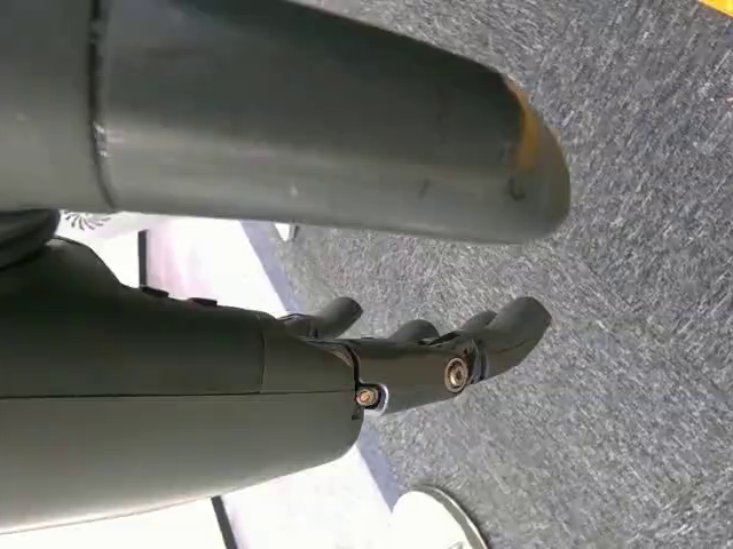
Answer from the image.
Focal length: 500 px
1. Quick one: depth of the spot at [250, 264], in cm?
The range from the camera to the spot at [250, 264] is 157 centimeters.
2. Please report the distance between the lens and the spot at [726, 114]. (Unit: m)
Measured from the camera, the spot at [726, 114] is 0.46 meters away.
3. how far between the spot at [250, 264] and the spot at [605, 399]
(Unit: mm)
Straight-line distance, the spot at [250, 264] to the spot at [605, 399]: 1183 millimeters.
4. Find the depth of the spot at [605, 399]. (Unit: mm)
The z-distance from the camera to the spot at [605, 399] is 615 millimeters.
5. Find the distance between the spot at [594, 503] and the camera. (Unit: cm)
The spot at [594, 503] is at a depth of 65 centimeters.
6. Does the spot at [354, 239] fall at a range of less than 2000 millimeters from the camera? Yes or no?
yes
